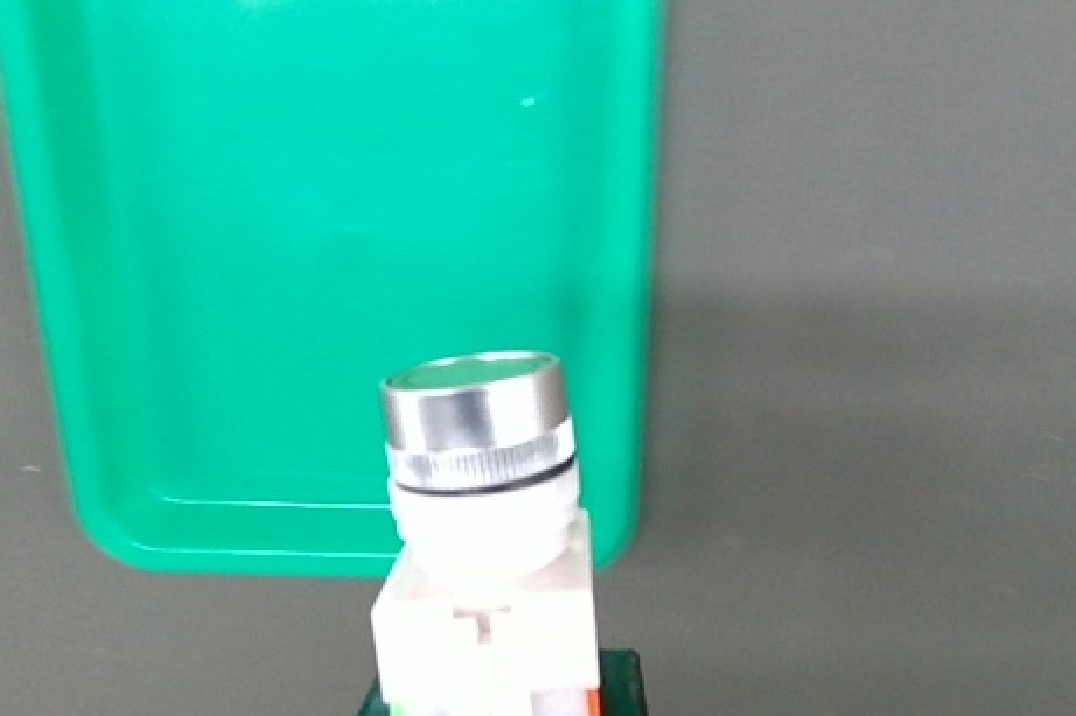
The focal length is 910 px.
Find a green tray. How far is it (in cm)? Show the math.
Pixel: (327, 75)
Opposite edges: (22, 202), (650, 202)
Size in pixels = 650 - 22 = 628 px
Physical size ≈ 26.1 cm
Distance = focal length × physical size / size in pixels = 910 × 26.1 / 628 = 37.8 cm
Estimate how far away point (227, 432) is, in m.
0.439
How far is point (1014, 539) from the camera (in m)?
0.462
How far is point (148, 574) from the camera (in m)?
0.468
